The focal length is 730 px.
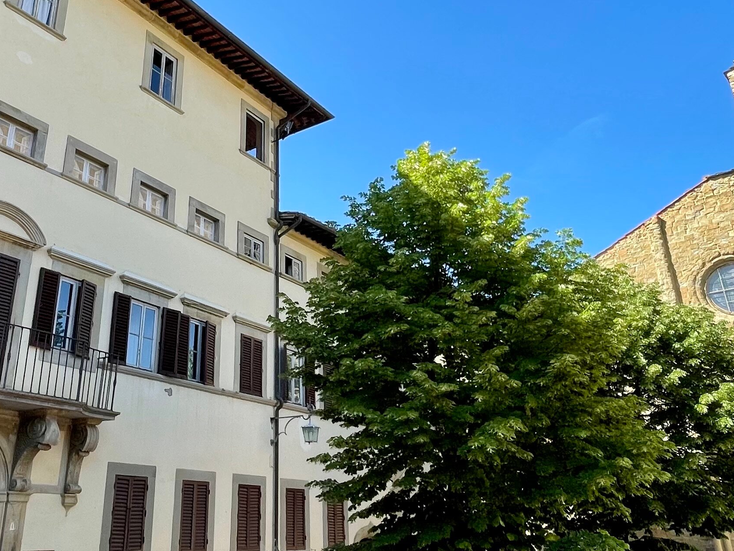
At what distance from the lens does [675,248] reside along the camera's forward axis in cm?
3102

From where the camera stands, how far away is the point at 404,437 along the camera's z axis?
36.3 ft

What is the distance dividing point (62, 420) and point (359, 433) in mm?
5196

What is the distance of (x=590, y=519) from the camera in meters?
15.1

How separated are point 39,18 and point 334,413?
32.4 feet

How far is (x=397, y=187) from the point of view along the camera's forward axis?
40.6 feet

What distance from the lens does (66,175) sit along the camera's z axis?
43.8 ft

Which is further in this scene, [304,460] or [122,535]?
[304,460]

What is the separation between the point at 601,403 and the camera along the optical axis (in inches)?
448

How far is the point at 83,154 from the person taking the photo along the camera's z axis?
14002 millimetres

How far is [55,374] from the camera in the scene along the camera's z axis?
1237cm

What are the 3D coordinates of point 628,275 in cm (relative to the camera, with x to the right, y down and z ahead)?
(671, -16, 2056)

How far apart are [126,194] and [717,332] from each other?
14.7 meters

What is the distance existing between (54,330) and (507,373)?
306 inches

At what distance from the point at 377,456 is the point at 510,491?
6.34 feet

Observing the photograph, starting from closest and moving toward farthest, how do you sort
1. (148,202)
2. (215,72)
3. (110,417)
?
(110,417), (148,202), (215,72)

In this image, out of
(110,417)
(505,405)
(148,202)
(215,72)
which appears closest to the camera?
(505,405)

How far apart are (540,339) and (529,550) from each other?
3.06 meters

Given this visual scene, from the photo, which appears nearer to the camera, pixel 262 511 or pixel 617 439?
pixel 617 439

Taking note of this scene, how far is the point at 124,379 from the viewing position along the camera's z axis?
13.9 metres

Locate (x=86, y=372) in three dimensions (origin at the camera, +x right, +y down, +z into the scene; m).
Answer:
(-5.17, 1.72, 12.94)

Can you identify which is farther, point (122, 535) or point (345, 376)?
point (122, 535)

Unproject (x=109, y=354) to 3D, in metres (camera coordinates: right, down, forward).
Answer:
(-4.97, 1.45, 13.55)
